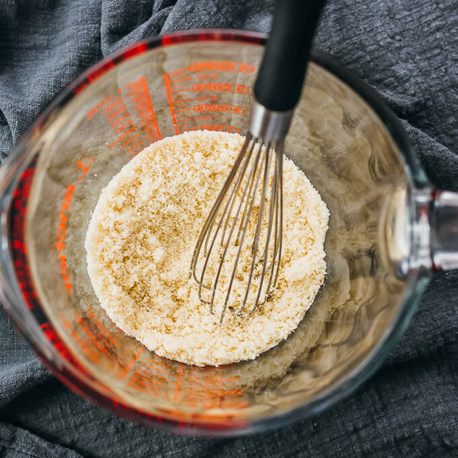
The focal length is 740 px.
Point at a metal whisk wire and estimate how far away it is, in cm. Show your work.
Location: (244, 223)
Edges: (221, 321), (261, 142)
Size in the image = sqrt((261 - 221)^2 + (321 - 142)^2) = 183 px
True size: about 8.3 cm
Depth = focal length * true size / size in the image = 740 * 8.3 / 183 = 33.6 cm
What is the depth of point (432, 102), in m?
0.369
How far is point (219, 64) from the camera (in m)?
0.324
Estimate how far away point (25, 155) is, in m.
0.292
